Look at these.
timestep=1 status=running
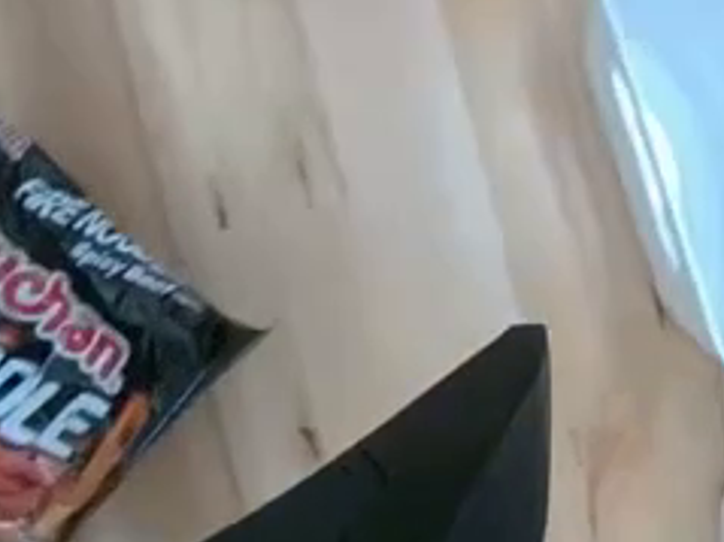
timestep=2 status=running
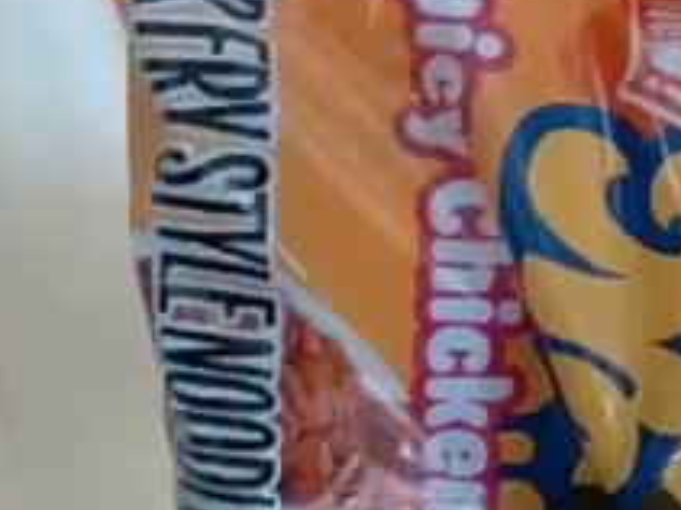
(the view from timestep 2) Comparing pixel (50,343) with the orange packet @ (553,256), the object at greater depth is pixel (50,343).
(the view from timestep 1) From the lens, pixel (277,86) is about 13 inches away.
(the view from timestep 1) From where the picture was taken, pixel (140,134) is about 13 inches away.
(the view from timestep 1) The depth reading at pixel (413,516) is 3 inches.
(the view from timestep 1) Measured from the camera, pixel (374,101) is 13 inches away.
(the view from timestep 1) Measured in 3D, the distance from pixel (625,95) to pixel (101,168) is 6 inches.
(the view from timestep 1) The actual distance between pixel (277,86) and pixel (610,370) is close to 6 inches.
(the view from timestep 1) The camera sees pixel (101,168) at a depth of 13 inches.
